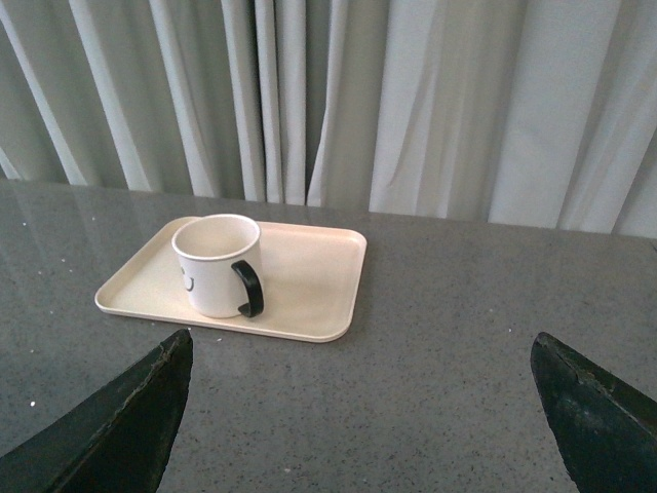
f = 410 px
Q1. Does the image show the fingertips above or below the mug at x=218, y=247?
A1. Below.

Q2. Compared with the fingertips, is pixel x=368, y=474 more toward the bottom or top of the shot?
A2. Bottom.

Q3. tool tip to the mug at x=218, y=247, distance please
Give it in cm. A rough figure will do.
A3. Approximately 40cm.

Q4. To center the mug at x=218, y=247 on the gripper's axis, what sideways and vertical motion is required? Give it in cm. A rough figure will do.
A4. Left by 14cm, down by 16cm.

